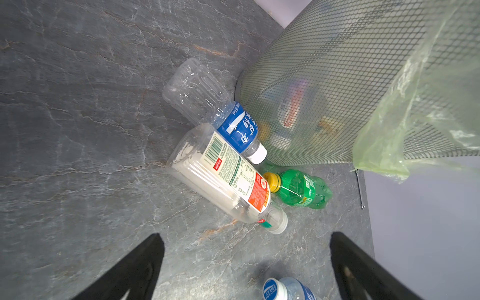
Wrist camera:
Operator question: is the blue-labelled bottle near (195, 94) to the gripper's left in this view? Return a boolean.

True

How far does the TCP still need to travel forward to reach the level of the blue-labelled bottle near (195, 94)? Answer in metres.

Roughly 0.136 metres.

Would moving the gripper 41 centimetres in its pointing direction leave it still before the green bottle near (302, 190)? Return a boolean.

False

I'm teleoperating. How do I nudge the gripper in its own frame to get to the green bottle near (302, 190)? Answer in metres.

0.104 metres right, 0.104 metres down and 0.166 metres forward.

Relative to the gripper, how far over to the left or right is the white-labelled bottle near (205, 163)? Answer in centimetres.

3.6 centimetres left.

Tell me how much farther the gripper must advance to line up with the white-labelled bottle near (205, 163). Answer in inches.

Roughly 3.2 inches.

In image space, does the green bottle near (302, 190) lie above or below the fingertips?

Above.

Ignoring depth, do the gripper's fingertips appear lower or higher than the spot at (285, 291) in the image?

Higher.

